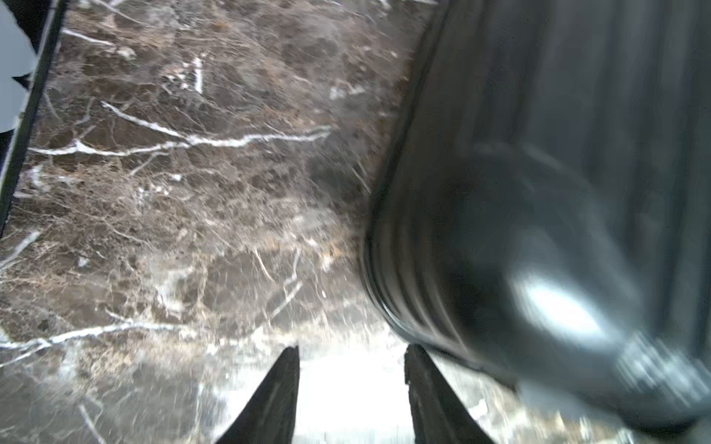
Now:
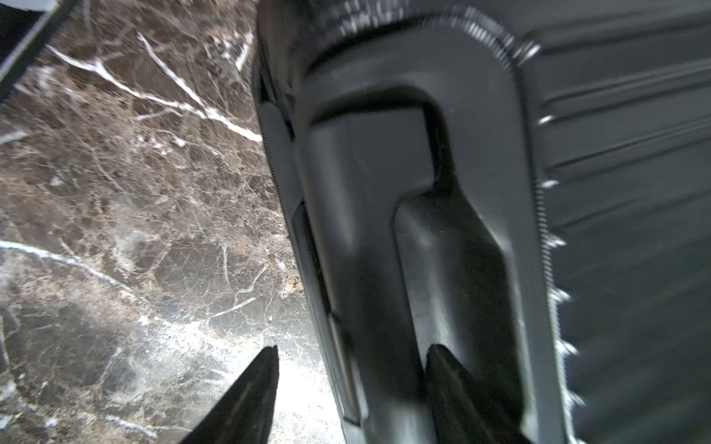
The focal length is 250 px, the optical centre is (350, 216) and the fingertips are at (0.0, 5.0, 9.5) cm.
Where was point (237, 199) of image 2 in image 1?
[247, 203]
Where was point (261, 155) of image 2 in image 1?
[252, 156]
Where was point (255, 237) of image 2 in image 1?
[278, 228]
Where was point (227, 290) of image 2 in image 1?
[274, 287]
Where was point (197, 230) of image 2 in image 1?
[224, 246]
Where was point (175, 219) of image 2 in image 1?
[201, 246]
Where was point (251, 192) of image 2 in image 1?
[257, 191]
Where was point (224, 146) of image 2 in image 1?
[217, 162]
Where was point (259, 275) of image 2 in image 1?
[296, 261]
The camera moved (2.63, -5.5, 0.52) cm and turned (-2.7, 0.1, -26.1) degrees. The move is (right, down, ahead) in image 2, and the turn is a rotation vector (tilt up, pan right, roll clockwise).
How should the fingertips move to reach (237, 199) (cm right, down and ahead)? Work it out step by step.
Match in image 1: (247, 203)
Lens distortion: small
Corrected for the turn = (247, 203) rotated by (2.7, -0.1, 26.1) degrees = (265, 147)
Shift in y = 147 - 199 = -52 px
Pixels from centre = 147 - 216 = -69 px
Depth = (focal length * move down - pixels from centre * move ahead) / shift = (250 * (-5.5) - (-69) * 0.52) / (-52) = (-1375 - (-35.88)) / (-52) = -1339.12 / (-52) = 25.8 cm
Right of the camera: about -11.7 cm
Down from the camera: about -1.6 cm
Offset = (right, down, depth) - fingertips = (-11.7, -1.6, 25.8) - (0.0, 5.0, 9.5) = (-11.7, -6.6, 16.3) cm
Would the fingertips close on that exact spot? no
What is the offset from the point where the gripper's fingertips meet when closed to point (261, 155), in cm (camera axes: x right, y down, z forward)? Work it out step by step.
Match in image 1: (252, 156)
Lens distortion: small
Corrected for the turn = (252, 156) rotated by (2.7, -0.1, 26.1) degrees = (290, 106)
Shift in y = 106 - 155 = -49 px
Pixels from centre = 106 - 216 = -110 px
Depth = (focal length * move down - pixels from centre * move ahead) / shift = (250 * (-5.5) - (-110) * 0.52) / (-49) = (-1375 - (-57.2)) / (-49) = -1317.8 / (-49) = 26.9 cm
Right of the camera: about -9.6 cm
Down from the camera: about -6.1 cm
Offset = (right, down, depth) - fingertips = (-9.6, -6.1, 26.9) - (0.0, 5.0, 9.5) = (-9.6, -11.1, 17.4) cm
Would the fingertips close on that exact spot? no
